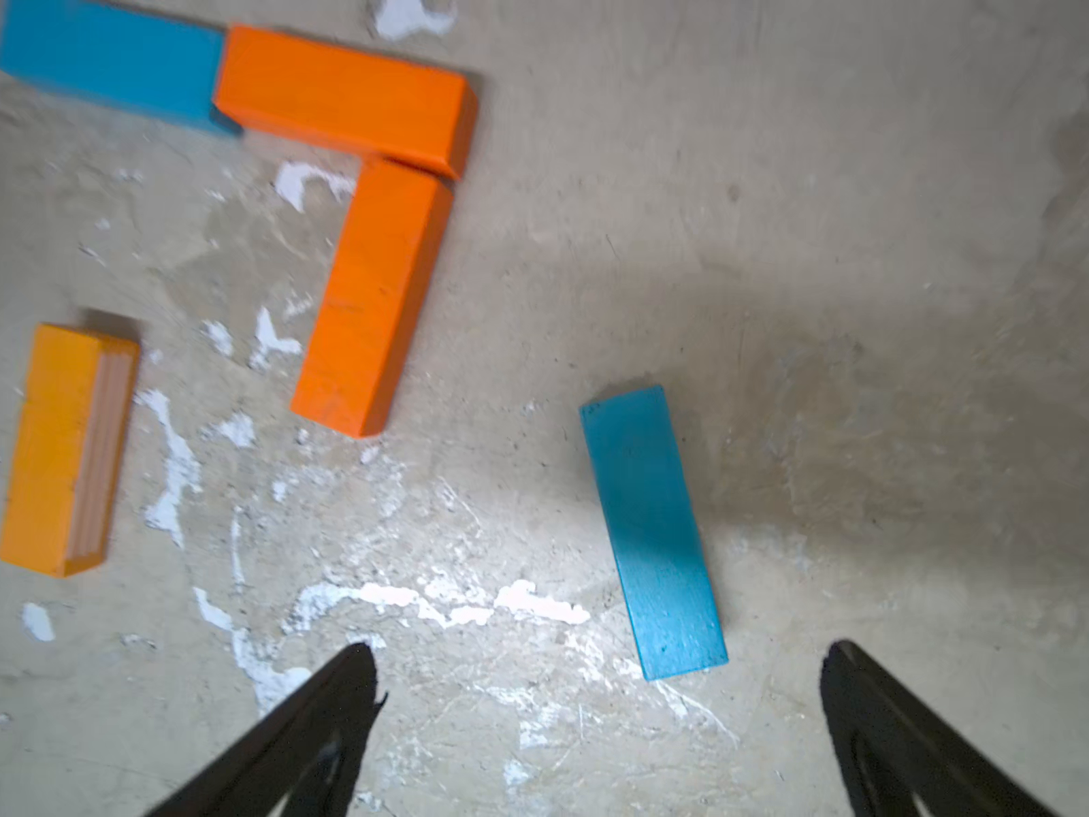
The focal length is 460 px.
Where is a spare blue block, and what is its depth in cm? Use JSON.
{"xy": [650, 530], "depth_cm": 15.3}
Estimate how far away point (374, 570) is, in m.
0.177
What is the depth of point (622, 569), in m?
0.155
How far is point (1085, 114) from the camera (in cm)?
15.5
